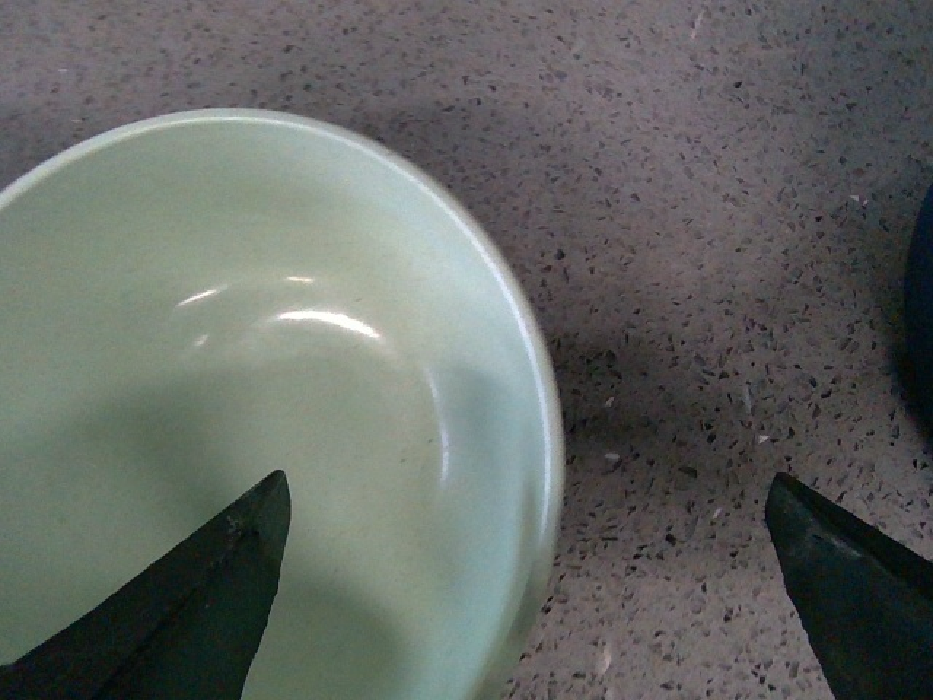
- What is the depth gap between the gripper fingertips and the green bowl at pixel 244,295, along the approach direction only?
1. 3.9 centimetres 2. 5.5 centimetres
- 2
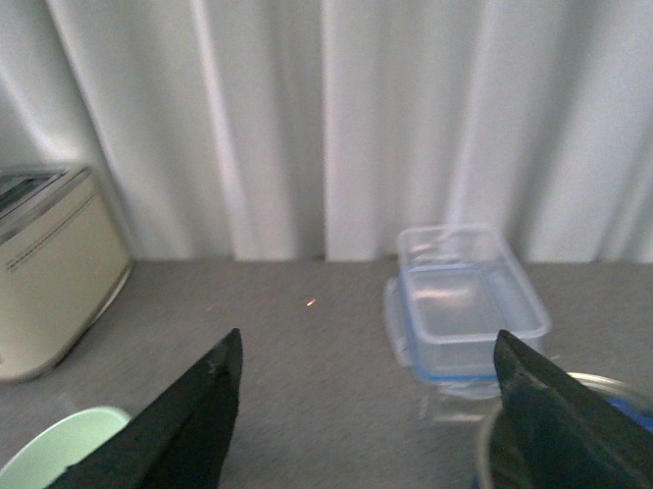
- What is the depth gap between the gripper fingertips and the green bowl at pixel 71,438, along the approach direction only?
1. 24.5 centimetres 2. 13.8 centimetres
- 2
